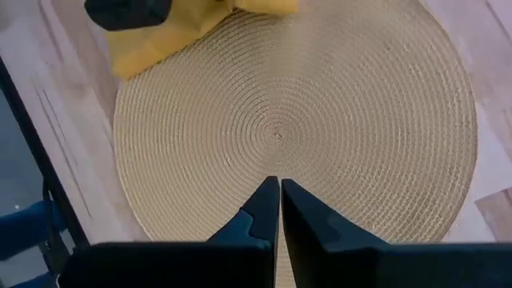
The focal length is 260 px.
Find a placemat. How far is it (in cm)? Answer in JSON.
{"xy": [320, 105], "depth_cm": 26.1}
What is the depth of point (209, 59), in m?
0.278
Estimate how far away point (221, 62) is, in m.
0.276
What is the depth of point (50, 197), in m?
0.315
